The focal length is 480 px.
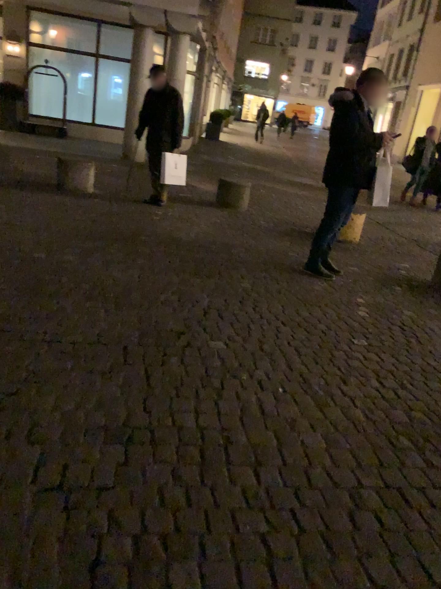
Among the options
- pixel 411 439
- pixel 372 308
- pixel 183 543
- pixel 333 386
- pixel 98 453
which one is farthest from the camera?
pixel 372 308

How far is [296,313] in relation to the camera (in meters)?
3.51

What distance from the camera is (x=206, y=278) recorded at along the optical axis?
392 cm

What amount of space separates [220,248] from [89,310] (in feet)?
6.76

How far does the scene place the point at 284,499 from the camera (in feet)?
5.60

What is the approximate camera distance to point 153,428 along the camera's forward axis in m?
1.97

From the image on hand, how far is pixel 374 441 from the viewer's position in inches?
83.6

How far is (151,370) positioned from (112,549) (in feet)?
3.51

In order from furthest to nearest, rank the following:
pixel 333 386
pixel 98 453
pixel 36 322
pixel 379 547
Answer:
pixel 36 322, pixel 333 386, pixel 98 453, pixel 379 547

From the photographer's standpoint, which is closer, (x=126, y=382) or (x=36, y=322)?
(x=126, y=382)

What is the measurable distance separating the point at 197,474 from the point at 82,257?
8.55 feet

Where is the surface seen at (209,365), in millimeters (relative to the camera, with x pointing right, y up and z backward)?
(-56, -408, -2549)

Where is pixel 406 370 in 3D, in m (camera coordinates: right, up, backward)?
(1.10, -0.49, -2.87)

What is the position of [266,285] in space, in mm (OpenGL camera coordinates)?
(384, 23, -3979)

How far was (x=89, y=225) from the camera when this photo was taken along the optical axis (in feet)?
16.2

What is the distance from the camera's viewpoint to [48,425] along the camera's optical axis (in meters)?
1.88

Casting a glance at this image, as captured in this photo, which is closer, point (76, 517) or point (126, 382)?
point (76, 517)

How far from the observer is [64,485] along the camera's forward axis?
161 centimetres

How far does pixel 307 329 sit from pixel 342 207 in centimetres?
147

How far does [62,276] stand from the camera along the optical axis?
11.5 feet

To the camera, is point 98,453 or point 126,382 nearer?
point 98,453

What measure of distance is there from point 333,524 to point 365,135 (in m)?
3.27

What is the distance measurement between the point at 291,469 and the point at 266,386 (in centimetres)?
61
